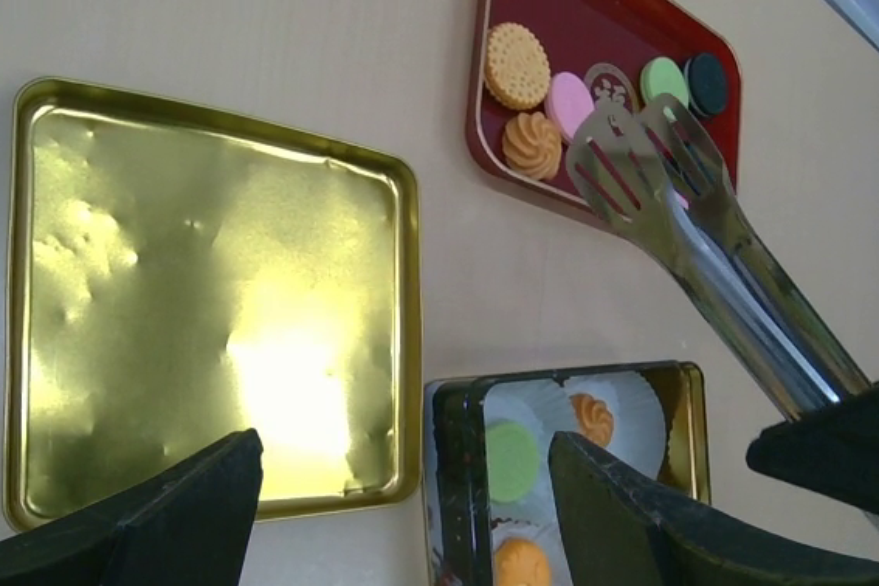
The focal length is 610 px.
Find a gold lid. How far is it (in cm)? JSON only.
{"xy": [210, 293], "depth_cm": 26.4}
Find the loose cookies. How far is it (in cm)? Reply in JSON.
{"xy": [571, 107], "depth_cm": 36.6}
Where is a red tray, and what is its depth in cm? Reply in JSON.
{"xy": [627, 34], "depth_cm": 40.6}
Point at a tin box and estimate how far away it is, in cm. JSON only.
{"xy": [444, 510], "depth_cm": 30.0}
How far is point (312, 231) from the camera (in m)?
0.290
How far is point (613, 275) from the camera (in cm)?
39.9
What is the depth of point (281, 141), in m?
0.280
